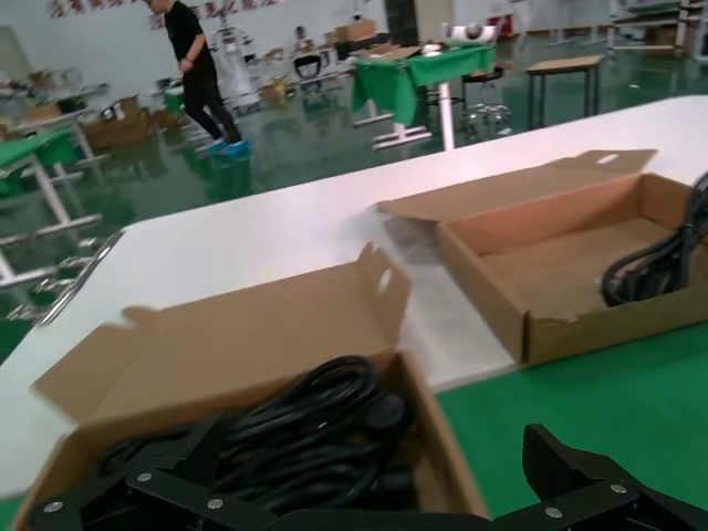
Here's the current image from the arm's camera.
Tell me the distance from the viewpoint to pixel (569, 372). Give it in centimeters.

Pixel (569, 372) is at a depth of 32.3 centimeters.

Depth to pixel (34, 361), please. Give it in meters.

The camera sees pixel (34, 361) at a depth of 0.474 meters.

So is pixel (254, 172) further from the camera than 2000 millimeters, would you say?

Yes

